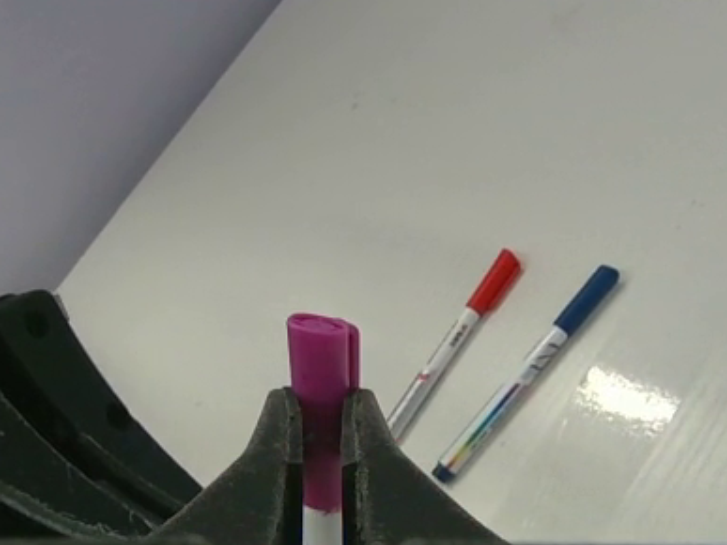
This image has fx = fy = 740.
For this image, determine the depth of the blue-capped pen at (528, 371). In inches, please. Round it. Digits only.
15
Which one is more distant from the lens: pixel (384, 525) or pixel (504, 307)?
pixel (504, 307)
Need depth of the red-capped pen at (453, 342) from the camera. In inches, please. Round it. Digits only.
16
Give me the range from the camera to pixel (365, 17). In inches, please. Round it. Digits only.
27
Taking depth into account, what's the distance between pixel (389, 51) and the blue-capped pen at (528, 371)? In inches, please. Round it. Digits only.
14
Calculate the distance from the red-capped pen at (453, 342) to pixel (384, 525). In inches, please. Round it. Digits only.
13
Depth to pixel (389, 51), please. In inches, please. Round it. Digits only.
25
Depth estimate for pixel (594, 303), please. In inches, please. Round it. Digits only.
15
